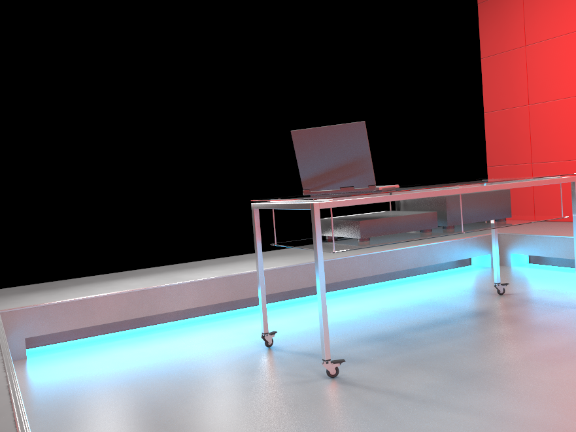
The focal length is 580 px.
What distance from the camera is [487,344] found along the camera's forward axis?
8.20 feet

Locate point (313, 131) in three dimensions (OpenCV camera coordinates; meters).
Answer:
(0.11, -0.35, 2.40)

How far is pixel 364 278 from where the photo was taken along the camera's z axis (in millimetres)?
4040

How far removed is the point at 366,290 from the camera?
12.6 ft

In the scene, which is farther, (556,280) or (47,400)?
(556,280)

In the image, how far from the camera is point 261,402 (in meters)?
2.03

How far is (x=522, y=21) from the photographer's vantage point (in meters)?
4.95

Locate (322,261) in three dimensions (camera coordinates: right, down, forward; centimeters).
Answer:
(13, 17, 219)

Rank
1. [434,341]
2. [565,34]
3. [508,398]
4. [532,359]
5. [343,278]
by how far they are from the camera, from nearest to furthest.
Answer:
[508,398] < [532,359] < [434,341] < [343,278] < [565,34]

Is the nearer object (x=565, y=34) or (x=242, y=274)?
(x=242, y=274)

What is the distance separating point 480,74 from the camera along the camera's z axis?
212 inches

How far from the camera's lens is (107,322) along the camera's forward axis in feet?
9.87

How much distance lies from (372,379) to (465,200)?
1036 millimetres

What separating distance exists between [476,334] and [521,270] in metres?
1.72

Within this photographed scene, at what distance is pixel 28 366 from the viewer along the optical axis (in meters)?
2.69

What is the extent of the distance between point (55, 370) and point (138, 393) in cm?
60

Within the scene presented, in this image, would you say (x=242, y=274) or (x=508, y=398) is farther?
(x=242, y=274)

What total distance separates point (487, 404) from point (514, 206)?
3679mm

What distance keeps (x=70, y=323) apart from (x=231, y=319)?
0.87m

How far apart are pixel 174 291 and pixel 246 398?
122 centimetres

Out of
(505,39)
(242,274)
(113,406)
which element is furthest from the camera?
(505,39)

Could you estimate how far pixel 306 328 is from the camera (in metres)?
2.99

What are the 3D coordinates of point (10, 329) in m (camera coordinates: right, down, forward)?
(-1.34, 0.55, 2.79)
